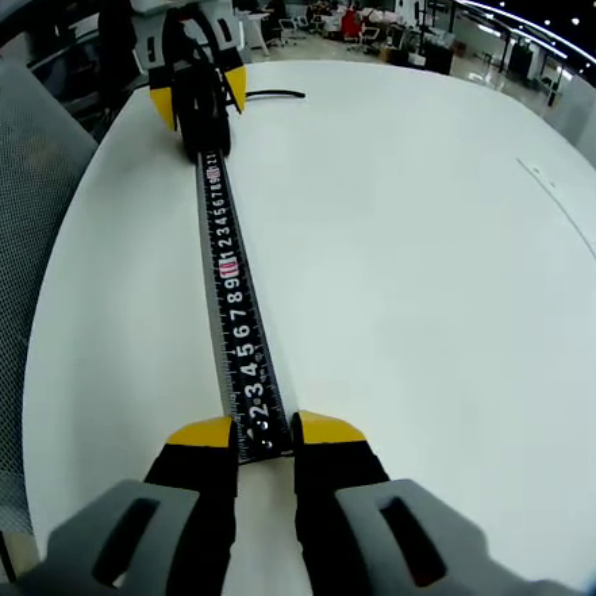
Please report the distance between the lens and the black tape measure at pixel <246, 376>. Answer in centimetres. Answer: roughly 12.9 cm
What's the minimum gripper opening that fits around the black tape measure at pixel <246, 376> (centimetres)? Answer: roughly 2.6 cm
